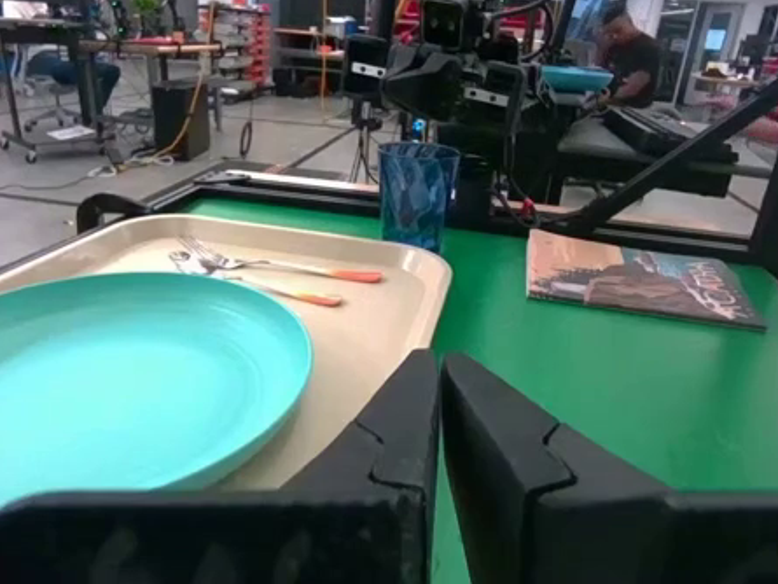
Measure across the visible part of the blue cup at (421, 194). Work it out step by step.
Physical size ≈ 7.3 cm
Endpoints: (380, 186), (447, 200)
Size in the image = √((447 − 380)² + (200 − 186)²) = 68 px
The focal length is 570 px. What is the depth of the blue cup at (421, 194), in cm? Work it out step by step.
Distance = focal length × physical size ÷ size in the image = 570 × 7.3 ÷ 68 = 61.2 cm
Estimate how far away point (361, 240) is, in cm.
59.3
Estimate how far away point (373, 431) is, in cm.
7.1
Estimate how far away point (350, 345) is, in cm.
44.3
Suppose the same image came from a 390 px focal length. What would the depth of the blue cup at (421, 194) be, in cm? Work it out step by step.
Distance = focal length × physical size ÷ size in the image = 390 × 7.3 ÷ 68 = 41.9 cm
